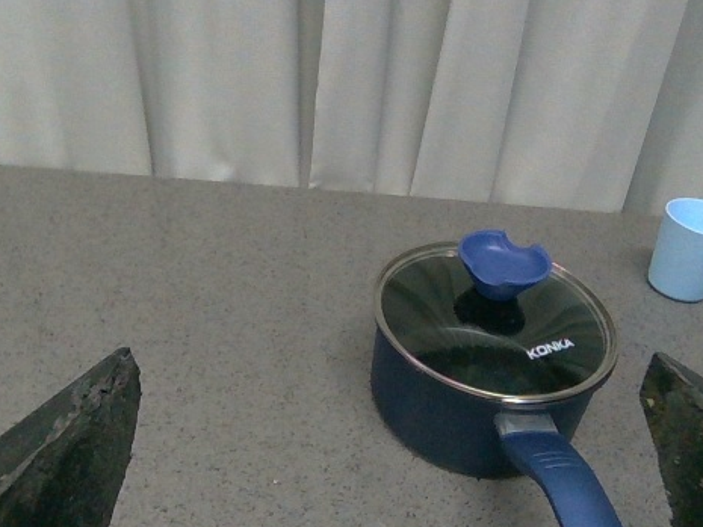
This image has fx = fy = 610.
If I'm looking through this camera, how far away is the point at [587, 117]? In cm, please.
Estimated at 68.1 cm.
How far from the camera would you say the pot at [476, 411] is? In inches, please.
It's roughly 14.6 in from the lens.
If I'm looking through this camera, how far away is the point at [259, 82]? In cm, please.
I'd say 66.3 cm.
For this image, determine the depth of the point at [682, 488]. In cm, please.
The camera is 9.0 cm from the point at [682, 488].
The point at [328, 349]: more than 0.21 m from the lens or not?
yes
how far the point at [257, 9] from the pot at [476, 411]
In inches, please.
I'd say 18.3 in.
